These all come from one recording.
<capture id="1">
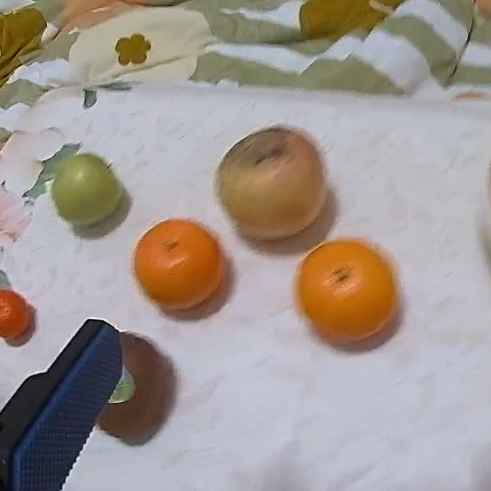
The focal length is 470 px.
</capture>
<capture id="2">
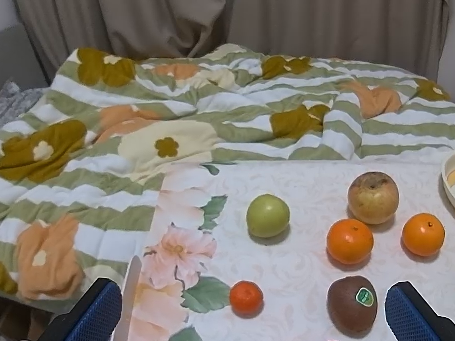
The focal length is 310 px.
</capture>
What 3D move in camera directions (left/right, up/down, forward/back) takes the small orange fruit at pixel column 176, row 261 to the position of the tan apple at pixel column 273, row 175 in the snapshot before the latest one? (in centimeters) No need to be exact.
right: 6 centimetres / up: 5 centimetres / forward: 1 centimetre
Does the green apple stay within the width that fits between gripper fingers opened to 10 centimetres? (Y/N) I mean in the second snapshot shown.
Y
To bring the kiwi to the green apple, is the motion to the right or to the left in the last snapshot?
left
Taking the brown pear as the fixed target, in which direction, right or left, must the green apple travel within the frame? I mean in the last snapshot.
right
